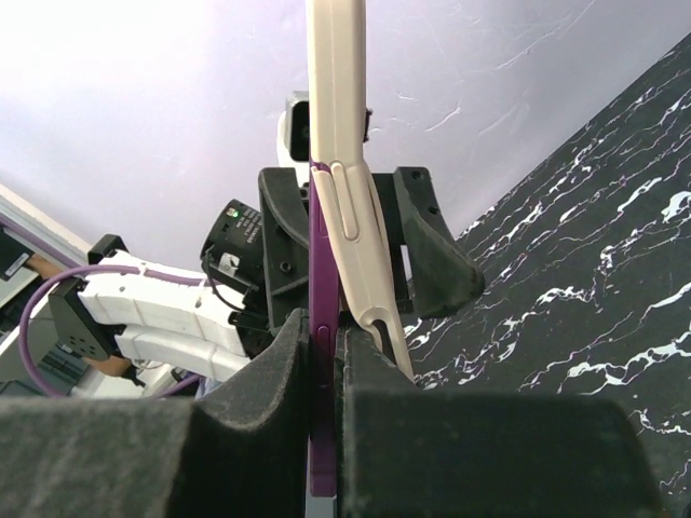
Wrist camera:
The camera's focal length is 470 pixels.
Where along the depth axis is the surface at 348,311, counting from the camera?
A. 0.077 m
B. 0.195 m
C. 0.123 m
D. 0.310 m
C.

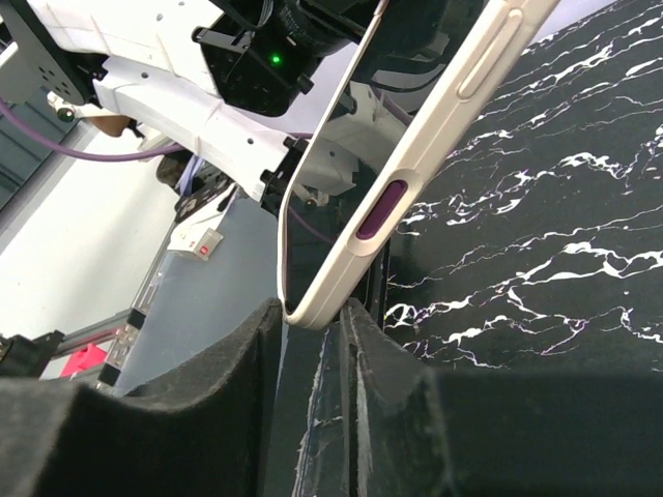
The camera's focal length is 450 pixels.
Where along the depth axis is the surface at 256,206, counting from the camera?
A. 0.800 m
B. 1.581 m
A.

